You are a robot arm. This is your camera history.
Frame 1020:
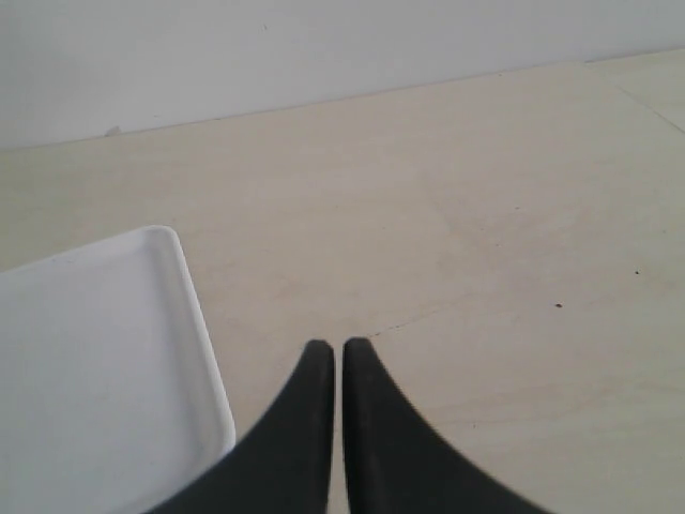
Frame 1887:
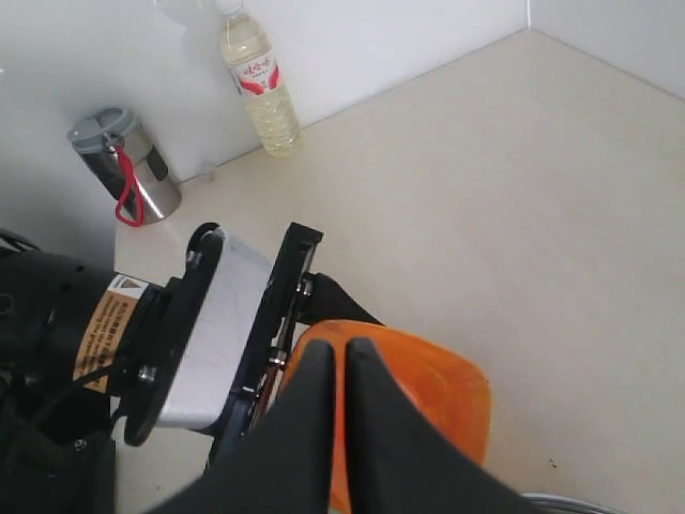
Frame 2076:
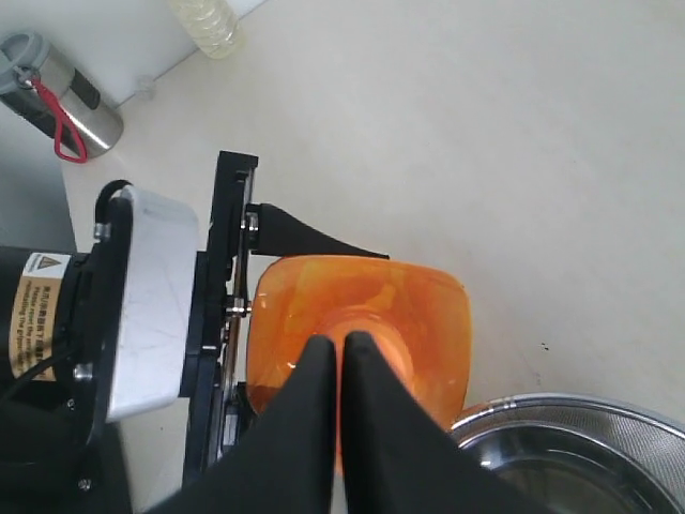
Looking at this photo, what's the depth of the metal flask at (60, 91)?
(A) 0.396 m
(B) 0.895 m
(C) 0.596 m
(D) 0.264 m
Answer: C
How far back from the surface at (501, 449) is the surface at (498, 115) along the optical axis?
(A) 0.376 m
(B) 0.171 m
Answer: B
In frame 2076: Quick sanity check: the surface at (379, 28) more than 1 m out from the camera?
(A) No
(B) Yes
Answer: A
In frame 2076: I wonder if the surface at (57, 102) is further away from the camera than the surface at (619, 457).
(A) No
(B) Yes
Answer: B
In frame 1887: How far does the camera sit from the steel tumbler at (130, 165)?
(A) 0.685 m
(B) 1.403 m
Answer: A
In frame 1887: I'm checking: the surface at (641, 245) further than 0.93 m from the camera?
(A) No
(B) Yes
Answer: A
